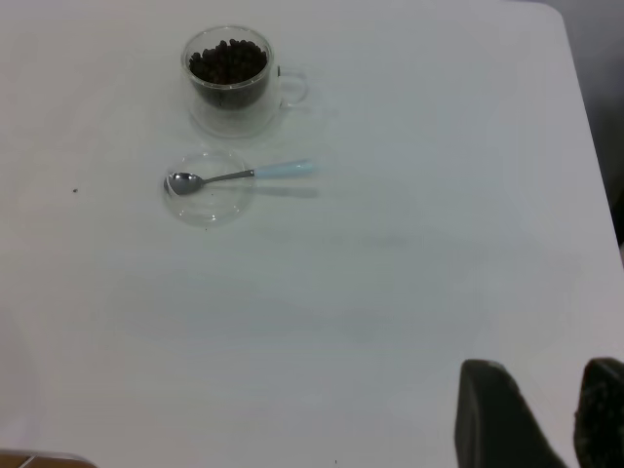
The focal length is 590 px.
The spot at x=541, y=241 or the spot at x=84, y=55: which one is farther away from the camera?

Looks like the spot at x=84, y=55.

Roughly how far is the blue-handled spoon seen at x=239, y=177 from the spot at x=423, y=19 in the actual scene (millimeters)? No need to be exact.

Around 314 mm, point to point.

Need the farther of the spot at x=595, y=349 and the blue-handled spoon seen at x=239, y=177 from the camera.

My answer is the blue-handled spoon seen at x=239, y=177.

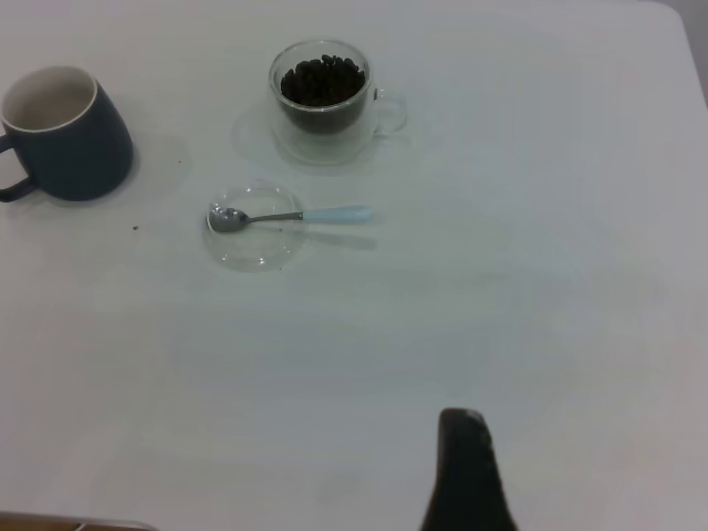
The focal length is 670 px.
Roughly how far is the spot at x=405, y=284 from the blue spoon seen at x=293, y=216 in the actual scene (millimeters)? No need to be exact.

Around 118 mm, point to point.

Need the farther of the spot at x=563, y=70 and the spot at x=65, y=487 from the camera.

My answer is the spot at x=563, y=70.

